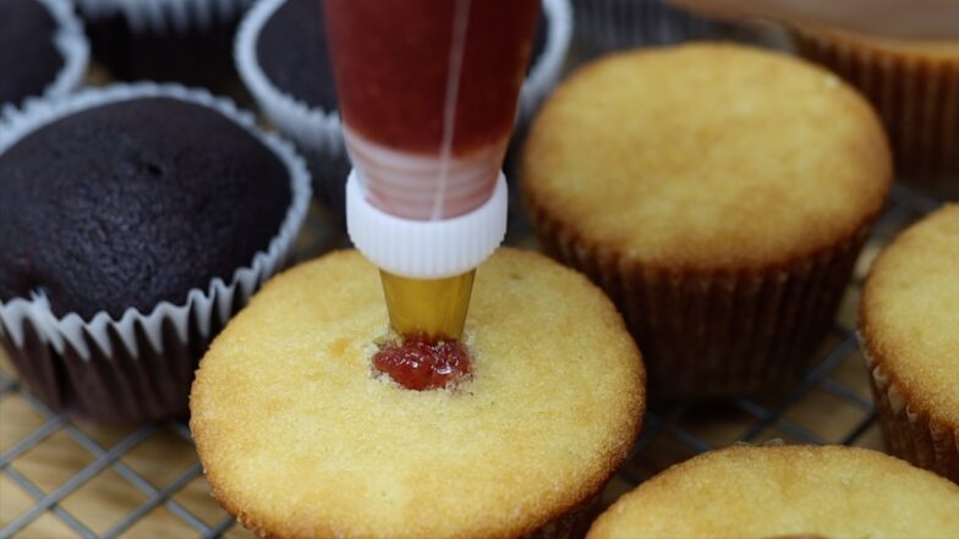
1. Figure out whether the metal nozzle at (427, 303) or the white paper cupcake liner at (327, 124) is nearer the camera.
The metal nozzle.
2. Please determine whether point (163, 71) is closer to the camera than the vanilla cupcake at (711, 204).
No.
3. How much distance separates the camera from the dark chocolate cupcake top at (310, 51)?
42.3 centimeters.
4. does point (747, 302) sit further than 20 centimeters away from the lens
Yes.
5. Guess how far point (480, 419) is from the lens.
32.1 centimeters.
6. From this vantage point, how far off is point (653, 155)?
38.5 centimeters.
